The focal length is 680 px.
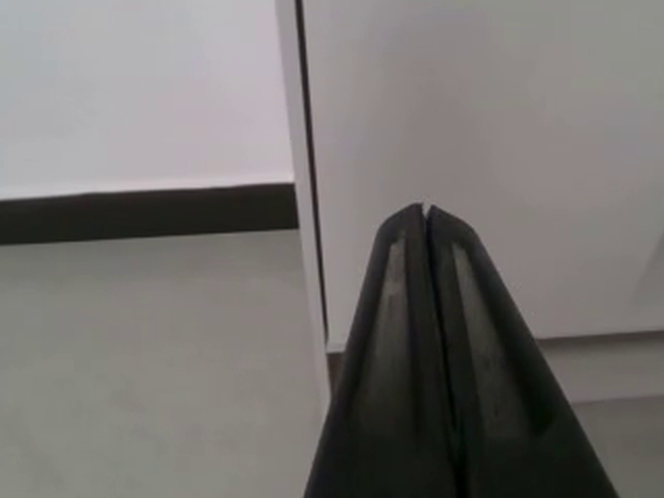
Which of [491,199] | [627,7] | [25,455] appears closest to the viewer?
[627,7]

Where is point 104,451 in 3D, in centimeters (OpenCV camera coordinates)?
(-17.0, 15.1, 50.9)

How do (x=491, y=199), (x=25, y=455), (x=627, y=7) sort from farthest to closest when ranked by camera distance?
(x=25, y=455), (x=491, y=199), (x=627, y=7)

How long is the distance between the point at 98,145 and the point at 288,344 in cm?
22.2

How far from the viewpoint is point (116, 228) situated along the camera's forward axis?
0.607 m

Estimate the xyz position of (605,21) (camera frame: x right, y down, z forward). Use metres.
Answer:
(0.108, -0.091, 0.263)

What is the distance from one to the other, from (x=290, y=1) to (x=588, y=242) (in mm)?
212

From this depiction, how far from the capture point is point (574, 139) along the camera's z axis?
30.7 centimetres

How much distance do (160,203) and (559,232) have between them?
362 millimetres

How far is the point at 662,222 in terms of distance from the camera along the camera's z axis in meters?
0.352

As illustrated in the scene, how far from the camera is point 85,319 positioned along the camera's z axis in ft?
1.889

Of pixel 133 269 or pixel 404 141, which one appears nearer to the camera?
pixel 404 141

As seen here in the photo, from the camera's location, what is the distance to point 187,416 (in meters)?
0.523

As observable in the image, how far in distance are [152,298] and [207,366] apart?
0.084 m

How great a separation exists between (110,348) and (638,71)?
447 mm

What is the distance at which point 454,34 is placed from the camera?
0.865 ft

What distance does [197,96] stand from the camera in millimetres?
522

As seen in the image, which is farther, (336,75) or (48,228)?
(48,228)

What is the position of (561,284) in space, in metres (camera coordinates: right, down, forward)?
(0.135, 0.021, 0.392)

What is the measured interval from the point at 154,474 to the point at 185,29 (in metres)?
0.322

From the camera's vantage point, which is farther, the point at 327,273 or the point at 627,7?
the point at 327,273

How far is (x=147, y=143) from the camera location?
1.812ft

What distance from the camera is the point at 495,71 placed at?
10.93 inches
